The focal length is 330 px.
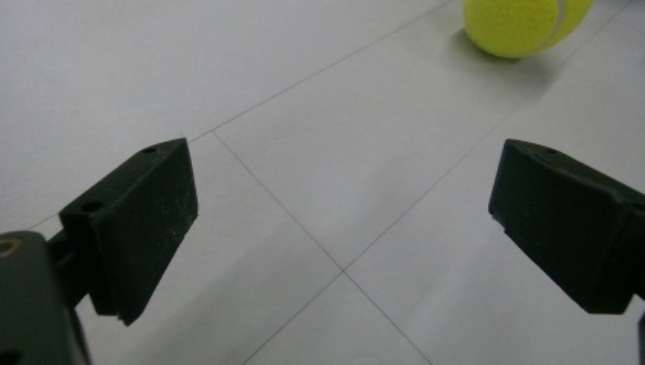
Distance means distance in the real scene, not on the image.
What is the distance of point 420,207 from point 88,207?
0.12 m

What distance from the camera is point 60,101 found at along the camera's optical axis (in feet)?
0.53

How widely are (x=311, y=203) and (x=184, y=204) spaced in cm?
6.2

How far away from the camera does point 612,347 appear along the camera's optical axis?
122mm

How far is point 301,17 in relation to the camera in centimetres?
21.8

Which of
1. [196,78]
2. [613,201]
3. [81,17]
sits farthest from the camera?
[81,17]

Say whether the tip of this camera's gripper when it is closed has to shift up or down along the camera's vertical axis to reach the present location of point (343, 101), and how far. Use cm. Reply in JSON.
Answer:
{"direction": "up", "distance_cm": 4.0}

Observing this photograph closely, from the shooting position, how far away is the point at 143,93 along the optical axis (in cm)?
16.8

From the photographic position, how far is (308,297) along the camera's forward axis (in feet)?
0.39

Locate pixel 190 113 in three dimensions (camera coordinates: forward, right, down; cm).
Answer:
(16.3, -6.5, -3.4)

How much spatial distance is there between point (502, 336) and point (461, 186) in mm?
65

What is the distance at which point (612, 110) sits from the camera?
0.657 ft

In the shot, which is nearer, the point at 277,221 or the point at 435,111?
the point at 277,221

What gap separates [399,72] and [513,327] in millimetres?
144

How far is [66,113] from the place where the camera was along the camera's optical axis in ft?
0.52

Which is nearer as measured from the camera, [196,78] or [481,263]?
[481,263]

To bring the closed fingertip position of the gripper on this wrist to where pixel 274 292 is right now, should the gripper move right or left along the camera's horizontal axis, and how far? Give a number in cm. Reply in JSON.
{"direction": "left", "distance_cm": 2.2}

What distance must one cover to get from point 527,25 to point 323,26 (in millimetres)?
118

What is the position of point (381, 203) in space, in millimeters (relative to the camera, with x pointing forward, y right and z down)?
(146, 26, 9)

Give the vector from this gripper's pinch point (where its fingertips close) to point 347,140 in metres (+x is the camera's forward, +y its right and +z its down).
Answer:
(0.056, 0.008, -0.016)

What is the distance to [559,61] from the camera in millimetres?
223

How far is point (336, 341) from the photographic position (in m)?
0.11

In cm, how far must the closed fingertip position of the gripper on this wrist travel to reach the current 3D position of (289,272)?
4.5

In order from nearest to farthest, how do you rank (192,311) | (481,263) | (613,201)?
(613,201), (192,311), (481,263)

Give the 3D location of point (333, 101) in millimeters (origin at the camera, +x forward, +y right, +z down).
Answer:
(178, 6, -44)

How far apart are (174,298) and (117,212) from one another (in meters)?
0.07

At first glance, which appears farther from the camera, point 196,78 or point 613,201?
point 196,78
